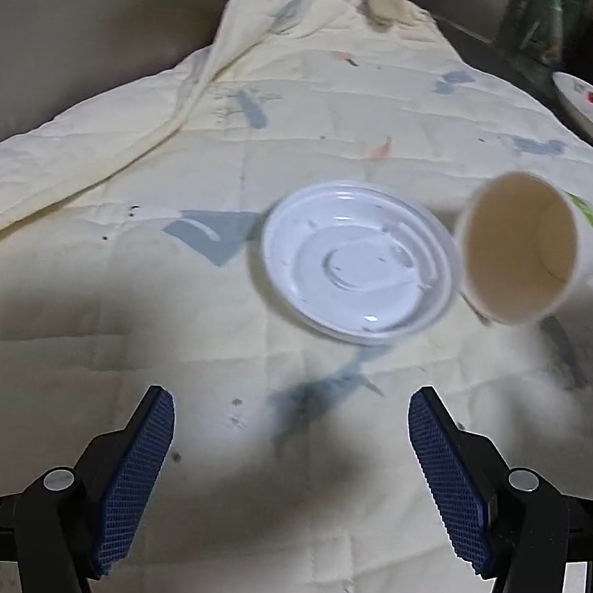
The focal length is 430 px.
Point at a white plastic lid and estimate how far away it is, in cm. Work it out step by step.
Pixel: (358, 266)
Edges: (261, 226), (451, 302)
Apparent size = sqrt((451 - 261)^2 + (302 - 226)^2) = 205 px
Real size: about 10.0 cm
Depth = focal length * real size / apparent size = 430 * 10.0 / 205 = 21.0 cm
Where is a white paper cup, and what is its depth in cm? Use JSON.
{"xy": [529, 252], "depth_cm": 18.1}
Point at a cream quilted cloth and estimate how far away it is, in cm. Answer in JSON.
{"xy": [80, 266], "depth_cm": 18.6}
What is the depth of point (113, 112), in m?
0.23
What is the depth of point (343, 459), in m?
0.16
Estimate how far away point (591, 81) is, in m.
0.52
